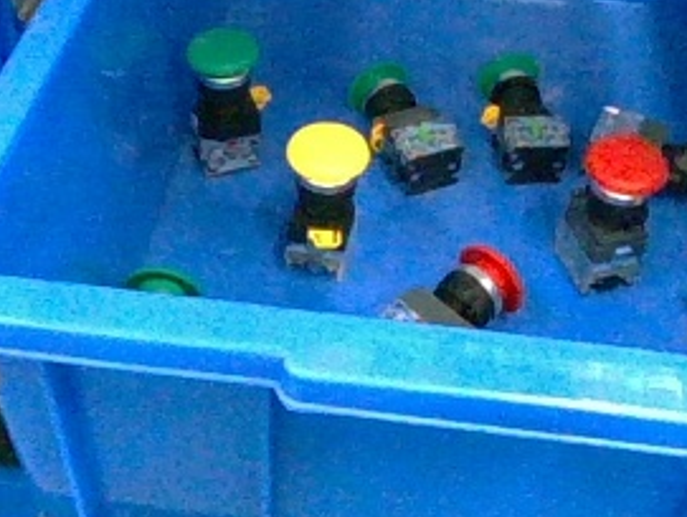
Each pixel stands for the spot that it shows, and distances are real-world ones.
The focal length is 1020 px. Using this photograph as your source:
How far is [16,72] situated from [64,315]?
117 mm

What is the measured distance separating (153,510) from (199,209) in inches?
8.01

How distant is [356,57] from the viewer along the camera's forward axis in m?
0.639

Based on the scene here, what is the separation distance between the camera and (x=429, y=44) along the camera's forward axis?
0.653 m

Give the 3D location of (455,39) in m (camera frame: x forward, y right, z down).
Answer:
(0.660, 0.073, -0.144)

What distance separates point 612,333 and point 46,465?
27.1 cm

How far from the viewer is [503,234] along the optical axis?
21.15 inches

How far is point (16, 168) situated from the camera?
331mm

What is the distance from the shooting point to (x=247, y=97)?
21.64 inches

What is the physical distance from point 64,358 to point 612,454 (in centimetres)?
15.8

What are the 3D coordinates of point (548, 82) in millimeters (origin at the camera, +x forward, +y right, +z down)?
(632, 128, -111)

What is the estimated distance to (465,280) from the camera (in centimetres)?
48.0

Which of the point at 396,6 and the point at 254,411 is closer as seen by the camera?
the point at 254,411

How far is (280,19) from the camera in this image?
0.665 m

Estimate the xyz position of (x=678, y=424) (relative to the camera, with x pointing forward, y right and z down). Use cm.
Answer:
(26.3, 8.5, 4.2)

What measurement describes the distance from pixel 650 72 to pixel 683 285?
0.187m

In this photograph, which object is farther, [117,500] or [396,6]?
[396,6]

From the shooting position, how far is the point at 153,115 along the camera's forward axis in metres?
0.501

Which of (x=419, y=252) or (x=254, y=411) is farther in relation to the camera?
(x=419, y=252)

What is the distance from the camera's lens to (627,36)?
67.5 centimetres

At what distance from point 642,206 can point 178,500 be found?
269 millimetres
